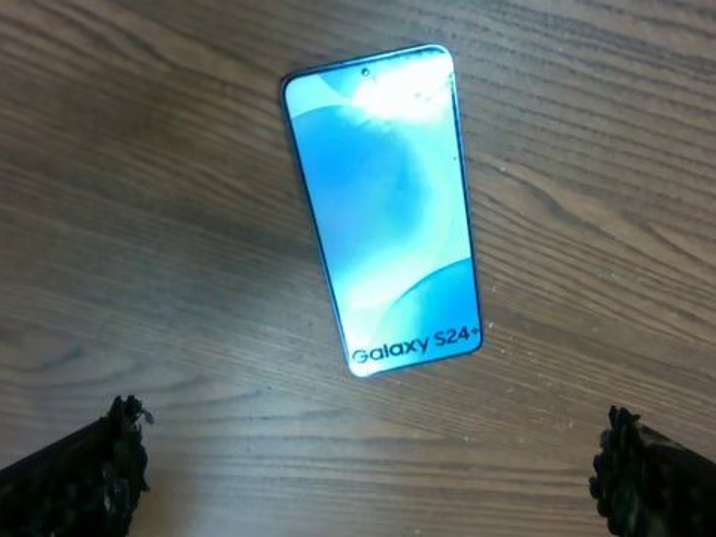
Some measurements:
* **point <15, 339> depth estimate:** 25cm.
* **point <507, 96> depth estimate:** 22cm.
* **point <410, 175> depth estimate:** 22cm.
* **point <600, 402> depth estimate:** 30cm.
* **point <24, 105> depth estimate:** 21cm.
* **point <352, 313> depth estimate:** 25cm.
